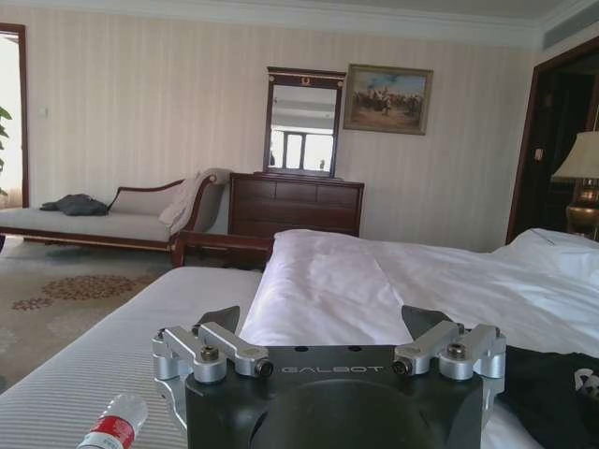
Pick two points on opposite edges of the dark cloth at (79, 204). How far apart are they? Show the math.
True span ≈ 57.4 cm
Endpoints: (43, 204), (104, 204)
Span in pixels = 104 − 43 = 61 px
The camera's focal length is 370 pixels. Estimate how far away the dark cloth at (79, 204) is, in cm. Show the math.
Depth = focal length × true span ÷ span in pixels = 370 × 57.4 ÷ 61 = 348.2 cm
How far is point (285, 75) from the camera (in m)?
3.417
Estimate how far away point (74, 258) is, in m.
3.247
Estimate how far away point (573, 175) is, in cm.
231.9
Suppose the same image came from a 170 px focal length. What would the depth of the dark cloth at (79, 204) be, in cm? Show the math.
Depth = focal length × true span ÷ span in pixels = 170 × 57.4 ÷ 61 = 160.0 cm
